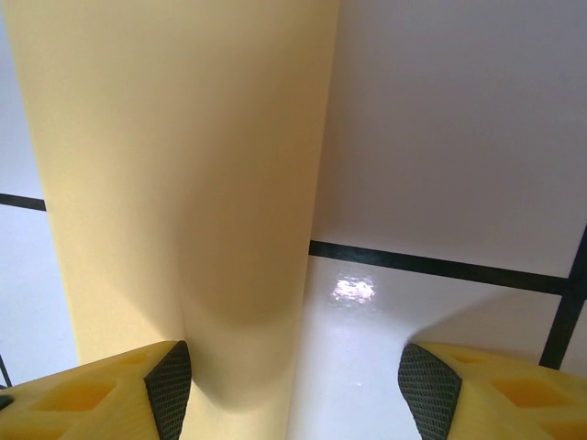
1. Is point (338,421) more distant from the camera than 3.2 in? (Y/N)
Y.
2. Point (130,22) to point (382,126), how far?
5.9 cm.
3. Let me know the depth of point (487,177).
6.9 cm.
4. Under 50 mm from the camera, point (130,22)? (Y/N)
N.
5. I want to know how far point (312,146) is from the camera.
7.6 cm.
